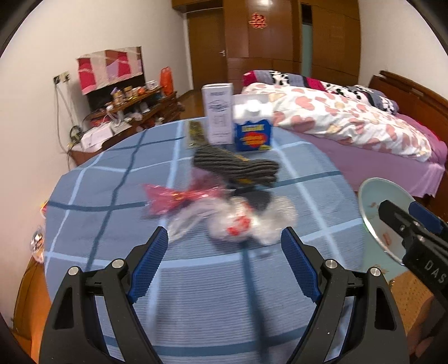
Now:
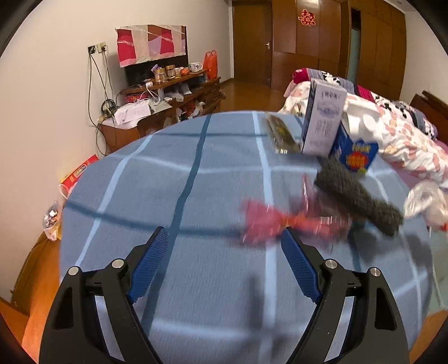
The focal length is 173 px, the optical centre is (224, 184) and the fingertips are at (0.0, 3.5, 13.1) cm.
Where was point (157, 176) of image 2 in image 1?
[104, 178]
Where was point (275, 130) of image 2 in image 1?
[190, 132]
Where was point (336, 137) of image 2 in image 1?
[232, 125]
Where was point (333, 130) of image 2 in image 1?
[228, 121]
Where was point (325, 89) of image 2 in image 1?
[211, 90]
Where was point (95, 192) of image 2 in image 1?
[66, 193]
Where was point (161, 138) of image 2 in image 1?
[110, 153]
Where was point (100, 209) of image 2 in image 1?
[69, 203]
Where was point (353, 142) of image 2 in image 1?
[241, 124]
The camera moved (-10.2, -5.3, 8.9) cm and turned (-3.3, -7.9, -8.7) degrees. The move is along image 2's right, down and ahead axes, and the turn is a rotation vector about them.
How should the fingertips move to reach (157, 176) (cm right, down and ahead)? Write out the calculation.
Same point in image 1: (104, 178)
Lens distortion: too large to triangulate
Depth by eye ≈ 22.9 cm
Right of the camera ≈ -9.3 cm
Down from the camera ≈ -1.0 cm
Offset = (right, down, depth) − fingertips = (-9.3, -1.0, 22.9) − (0.0, 3.5, 13.1) = (-9.3, -4.5, 9.8) cm
Between the fingers? no
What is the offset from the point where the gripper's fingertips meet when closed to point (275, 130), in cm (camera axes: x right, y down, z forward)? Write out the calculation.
Same point in image 1: (190, 132)
Lens distortion: too large to triangulate
Depth by eye ≈ 30.9 cm
Right of the camera ≈ 9.7 cm
Down from the camera ≈ -10.2 cm
Offset = (right, down, depth) − fingertips = (9.7, -10.2, 30.9) − (0.0, 3.5, 13.1) = (9.7, -13.7, 17.8) cm
Between the fingers? no
